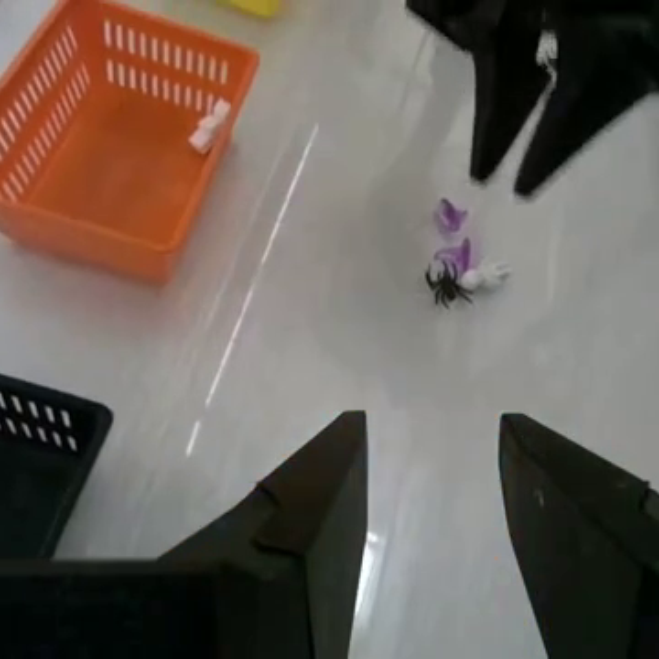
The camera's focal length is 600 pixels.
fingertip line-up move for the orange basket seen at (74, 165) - left 0.19 m and up 0.03 m
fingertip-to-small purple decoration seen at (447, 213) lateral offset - right 0.03 m
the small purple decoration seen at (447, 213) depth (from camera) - 0.40 m
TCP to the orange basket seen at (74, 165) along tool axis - 0.26 m
